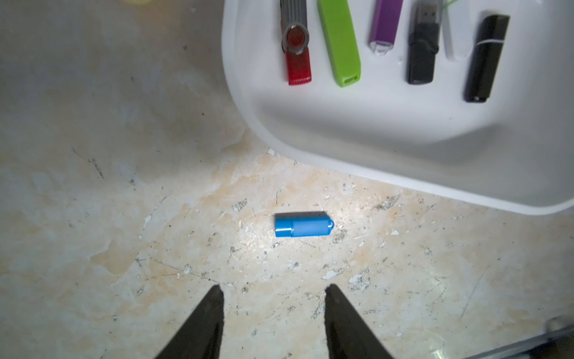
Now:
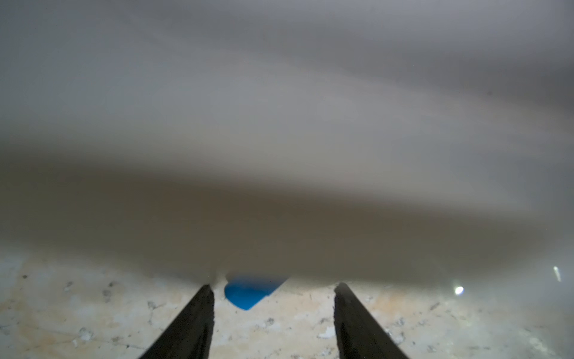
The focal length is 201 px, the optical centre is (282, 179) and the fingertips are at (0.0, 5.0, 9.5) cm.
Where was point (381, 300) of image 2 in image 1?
[356, 253]
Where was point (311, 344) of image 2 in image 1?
[317, 283]
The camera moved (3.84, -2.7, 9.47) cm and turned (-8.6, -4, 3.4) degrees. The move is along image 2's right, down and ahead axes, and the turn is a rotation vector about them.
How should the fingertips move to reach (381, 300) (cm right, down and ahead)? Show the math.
Match in image 1: (356, 253)
Lens distortion: small
With the camera's turn undone = (356, 253) rotated by (8.6, 4, -3.4) degrees = (372, 217)
Parallax in y = 217 − 300 = -83 px
Pixels from centre = 217 − 179 = 38 px
Depth = (focal length × move down − pixels from centre × move ahead) ÷ parallax = (201 × (-2.7) − 38 × 9.47) ÷ (-83) = (-542.7 − 359.86) ÷ (-83) = -902.56 ÷ (-83) = 10.9 cm
Right of the camera ≈ 5.4 cm
Down from the camera ≈ 6.2 cm
From the fingertips = (right, down, depth) − fingertips = (5.4, 6.2, 10.9) − (0.0, 5.0, 9.5) = (5.4, 1.2, 1.4) cm
Between the fingers? no
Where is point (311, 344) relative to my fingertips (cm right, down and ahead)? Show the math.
Match in image 1: (317, 283)
Lens distortion: small
With the camera's turn undone = (317, 283) rotated by (8.6, 4, -3.4) degrees = (334, 246)
Parallax in y = 246 − 344 = -98 px
Pixels from centre = 246 − 179 = 67 px
Depth = (focal length × move down − pixels from centre × move ahead) ÷ parallax = (201 × (-2.7) − 67 × 9.47) ÷ (-98) = (-542.7 − 634.49) ÷ (-98) = -1177.19 ÷ (-98) = 12.0 cm
Right of the camera ≈ 1.8 cm
Down from the camera ≈ 9.2 cm
From the fingertips = (right, down, depth) − fingertips = (1.8, 9.2, 12.0) − (0.0, 5.0, 9.5) = (1.8, 4.2, 2.5) cm
Between the fingers? no
